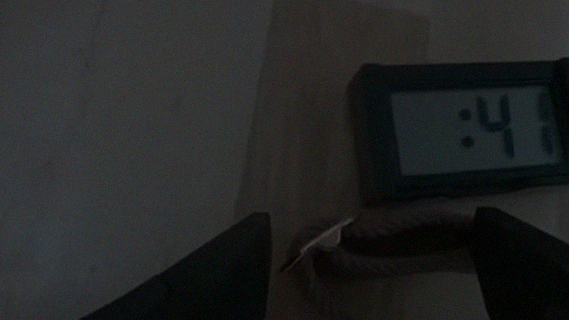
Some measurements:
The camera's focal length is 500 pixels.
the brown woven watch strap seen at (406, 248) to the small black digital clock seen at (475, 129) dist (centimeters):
3.5
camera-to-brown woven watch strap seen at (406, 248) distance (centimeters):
12.1
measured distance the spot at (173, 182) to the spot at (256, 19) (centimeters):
5.0
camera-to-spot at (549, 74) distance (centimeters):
12.9
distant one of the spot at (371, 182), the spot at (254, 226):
spot at (371, 182)
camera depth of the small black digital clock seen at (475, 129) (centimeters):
12.5
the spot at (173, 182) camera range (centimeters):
12.7
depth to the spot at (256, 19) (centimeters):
13.8
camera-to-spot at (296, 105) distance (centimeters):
13.4
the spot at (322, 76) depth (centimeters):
13.6
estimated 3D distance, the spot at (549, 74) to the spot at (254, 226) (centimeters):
9.2
